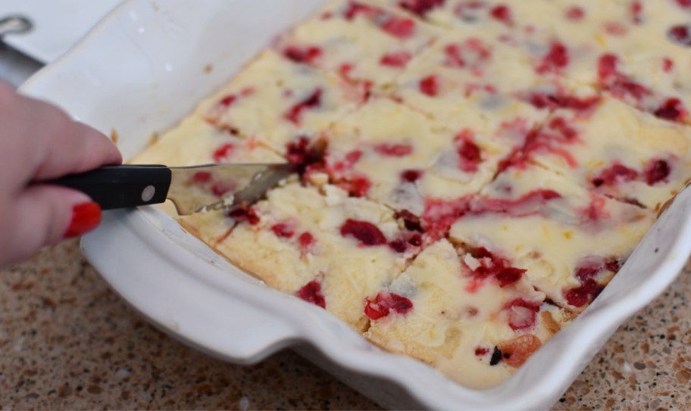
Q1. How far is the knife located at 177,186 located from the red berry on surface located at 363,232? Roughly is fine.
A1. Roughly 9 cm.

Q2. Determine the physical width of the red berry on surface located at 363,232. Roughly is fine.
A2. Roughly 1 cm.

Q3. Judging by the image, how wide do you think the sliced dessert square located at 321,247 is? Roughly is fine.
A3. Roughly 5 cm.

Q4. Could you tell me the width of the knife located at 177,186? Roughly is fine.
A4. Roughly 2 cm.

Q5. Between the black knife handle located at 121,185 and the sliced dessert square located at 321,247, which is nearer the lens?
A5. The black knife handle.

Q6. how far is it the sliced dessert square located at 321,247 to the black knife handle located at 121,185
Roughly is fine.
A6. Roughly 11 cm.

